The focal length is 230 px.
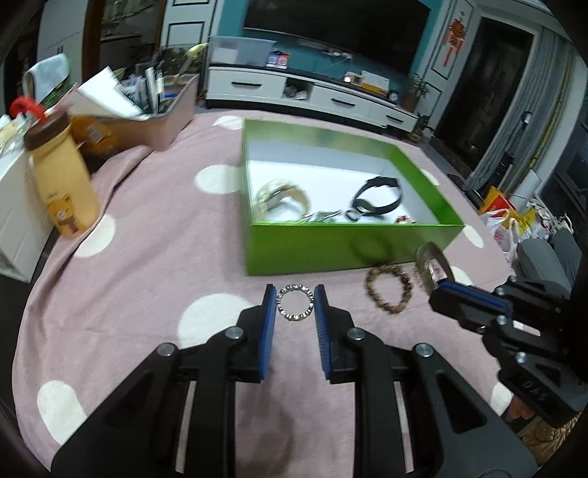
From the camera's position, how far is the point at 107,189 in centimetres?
21.7

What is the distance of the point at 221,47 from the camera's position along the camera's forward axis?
116.2cm

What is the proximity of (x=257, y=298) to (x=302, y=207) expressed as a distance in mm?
130

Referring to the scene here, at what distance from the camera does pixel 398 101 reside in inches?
75.73

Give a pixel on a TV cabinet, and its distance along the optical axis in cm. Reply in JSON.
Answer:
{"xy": [312, 96], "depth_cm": 161.7}

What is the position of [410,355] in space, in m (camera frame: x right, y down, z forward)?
(0.043, 0.045, 0.067)

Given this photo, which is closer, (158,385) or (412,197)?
(158,385)

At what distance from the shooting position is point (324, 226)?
0.173 metres

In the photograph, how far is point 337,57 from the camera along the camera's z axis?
1590 millimetres

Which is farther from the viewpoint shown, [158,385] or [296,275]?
[296,275]

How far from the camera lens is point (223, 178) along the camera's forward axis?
0.971 feet

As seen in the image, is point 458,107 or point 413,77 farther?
point 458,107

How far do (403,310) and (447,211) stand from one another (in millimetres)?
161

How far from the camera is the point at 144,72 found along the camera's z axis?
247 mm

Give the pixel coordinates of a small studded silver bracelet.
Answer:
(295, 302)

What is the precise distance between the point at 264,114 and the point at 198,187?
0.296 m

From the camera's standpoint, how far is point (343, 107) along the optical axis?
173.4cm

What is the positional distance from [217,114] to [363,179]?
34.2 centimetres

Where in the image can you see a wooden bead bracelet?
(390, 291)

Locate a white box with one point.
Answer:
[15, 217]

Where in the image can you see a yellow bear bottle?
(63,184)

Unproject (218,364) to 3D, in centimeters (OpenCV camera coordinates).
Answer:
(-2.5, 4.3, 6.1)

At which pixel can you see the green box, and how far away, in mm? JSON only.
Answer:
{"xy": [346, 250], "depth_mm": 208}
